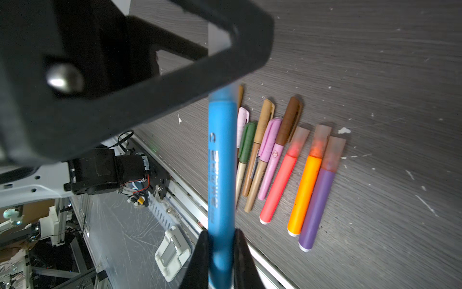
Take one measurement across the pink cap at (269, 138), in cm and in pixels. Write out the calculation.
Physical size ≈ 5.7 cm
Opposite edges: (262, 160), (276, 118)
Size in the image = √((276 - 262)² + (160 - 118)²) = 44 px
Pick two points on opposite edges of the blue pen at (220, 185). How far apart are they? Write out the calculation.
Physical size ≈ 1.2 cm
Opposite edges: (208, 185), (235, 186)
Size in the image = √((235 - 208)² + (186 - 185)²) = 27 px
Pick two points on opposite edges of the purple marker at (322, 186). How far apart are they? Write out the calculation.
Physical size ≈ 13.1 cm
Opposite edges: (303, 250), (338, 137)
Size in the image = √((338 - 303)² + (250 - 137)²) = 118 px
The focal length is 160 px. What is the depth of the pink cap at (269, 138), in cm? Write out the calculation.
Distance = focal length · physical size / size in the image = 160 · 5.7 / 44 = 20.7 cm
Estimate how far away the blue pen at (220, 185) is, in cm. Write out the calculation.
Distance = focal length · physical size / size in the image = 160 · 1.2 / 27 = 7.1 cm
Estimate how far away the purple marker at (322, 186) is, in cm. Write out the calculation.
Distance = focal length · physical size / size in the image = 160 · 13.1 / 118 = 17.8 cm
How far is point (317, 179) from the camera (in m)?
0.191
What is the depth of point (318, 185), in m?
0.187
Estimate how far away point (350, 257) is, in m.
0.180
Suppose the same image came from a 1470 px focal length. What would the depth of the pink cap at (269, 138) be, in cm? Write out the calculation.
Distance = focal length · physical size / size in the image = 1470 · 5.7 / 44 = 190.4 cm
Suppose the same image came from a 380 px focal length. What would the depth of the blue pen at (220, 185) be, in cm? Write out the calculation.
Distance = focal length · physical size / size in the image = 380 · 1.2 / 27 = 16.9 cm
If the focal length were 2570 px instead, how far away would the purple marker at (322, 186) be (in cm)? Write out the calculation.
Distance = focal length · physical size / size in the image = 2570 · 13.1 / 118 = 285.3 cm
